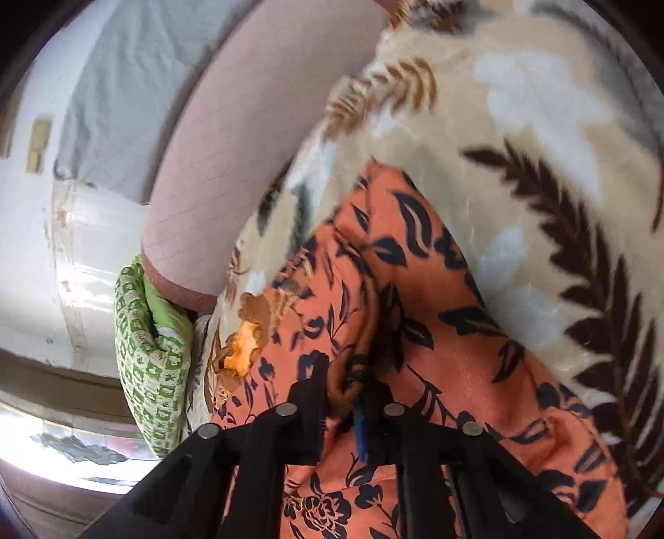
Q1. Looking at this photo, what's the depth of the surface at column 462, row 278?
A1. Around 0.110 m

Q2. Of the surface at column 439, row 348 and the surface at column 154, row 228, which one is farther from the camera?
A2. The surface at column 154, row 228

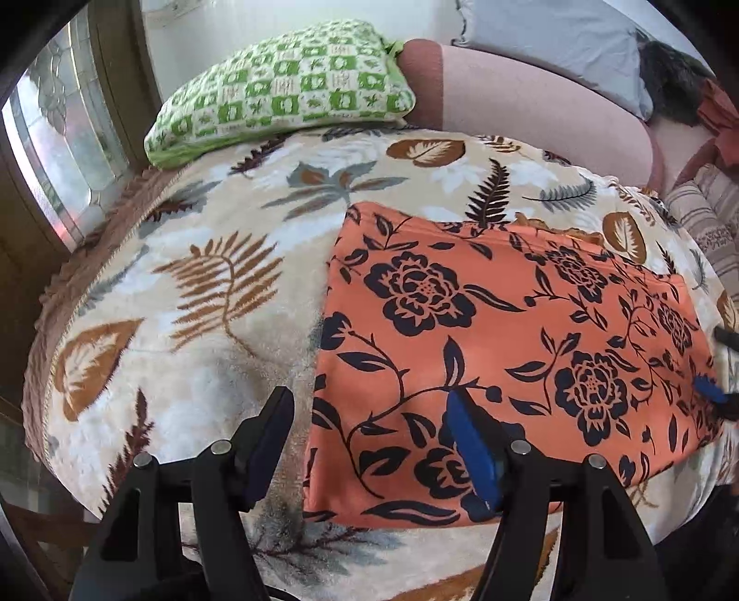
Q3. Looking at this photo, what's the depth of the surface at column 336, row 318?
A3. Around 0.189 m

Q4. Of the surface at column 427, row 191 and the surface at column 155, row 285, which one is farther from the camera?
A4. The surface at column 427, row 191

